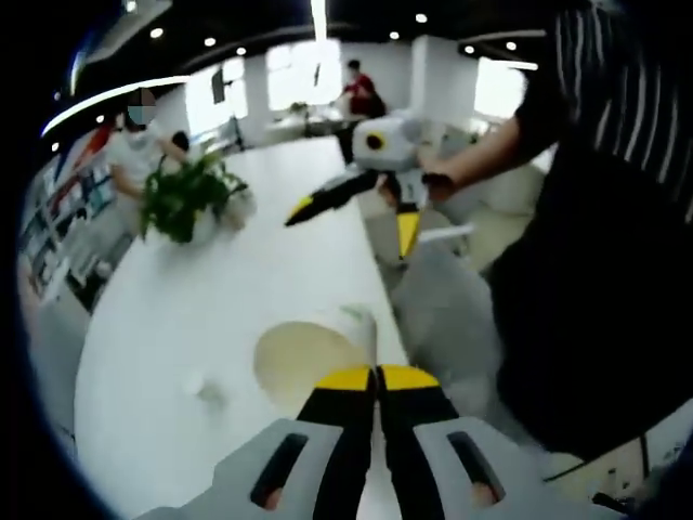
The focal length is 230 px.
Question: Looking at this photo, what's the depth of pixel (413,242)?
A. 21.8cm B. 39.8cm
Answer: A

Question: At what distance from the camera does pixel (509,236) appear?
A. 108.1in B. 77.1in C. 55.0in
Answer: B

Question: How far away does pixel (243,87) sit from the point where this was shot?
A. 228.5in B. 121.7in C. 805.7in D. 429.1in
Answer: B

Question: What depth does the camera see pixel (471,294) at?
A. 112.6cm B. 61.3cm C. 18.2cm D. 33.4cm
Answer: D

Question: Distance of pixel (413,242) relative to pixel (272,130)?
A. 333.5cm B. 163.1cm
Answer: A

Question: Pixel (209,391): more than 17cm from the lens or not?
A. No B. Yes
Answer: B

